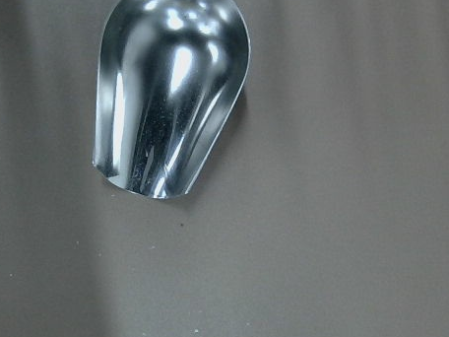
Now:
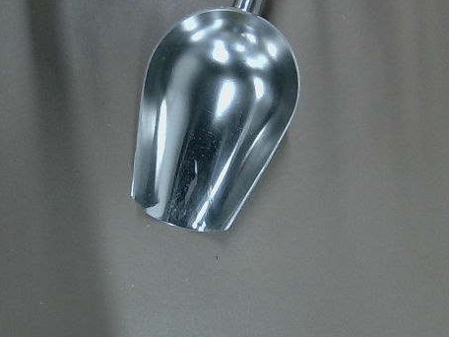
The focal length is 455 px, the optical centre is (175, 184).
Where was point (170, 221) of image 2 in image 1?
[134, 190]
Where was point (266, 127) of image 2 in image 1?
[221, 92]
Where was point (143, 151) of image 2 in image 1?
[103, 119]
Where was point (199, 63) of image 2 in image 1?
[154, 32]
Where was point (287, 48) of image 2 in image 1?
[237, 13]
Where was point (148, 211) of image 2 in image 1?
[111, 180]
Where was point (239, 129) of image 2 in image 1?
[196, 95]
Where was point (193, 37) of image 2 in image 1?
[146, 7]
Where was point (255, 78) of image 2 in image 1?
[209, 44]
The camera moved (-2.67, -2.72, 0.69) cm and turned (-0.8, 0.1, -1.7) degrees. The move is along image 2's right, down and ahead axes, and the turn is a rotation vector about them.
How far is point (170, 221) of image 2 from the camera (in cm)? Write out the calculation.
Match in image 1: (134, 190)
Lens distortion: small
Corrected for the turn = (134, 190) rotated by (0.8, -0.1, 1.7) degrees = (133, 182)
Parallax in y = 182 - 221 = -39 px
Pixels from centre = 182 - 184 = -2 px
Depth = (focal length · move down - pixels from centre · move ahead) / parallax = (455 · (-2.72) - (-2) · 0.69) / (-39) = (-1237.6 - (-1.38)) / (-39) = -1236.22 / (-39) = 31.7 cm
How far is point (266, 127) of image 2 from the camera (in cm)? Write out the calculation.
Match in image 1: (221, 92)
Lens distortion: small
Corrected for the turn = (221, 92) rotated by (0.8, -0.1, 1.7) degrees = (223, 87)
Parallax in x = 223 - 266 = -43 px
Pixels from centre = 223 - 175 = 48 px
Depth = (focal length · move right - pixels from centre · move ahead) / parallax = (455 · (-2.67) - 48 · 0.69) / (-43) = (-1214.85 - 33.12) / (-43) = -1247.97 / (-43) = 29.0 cm
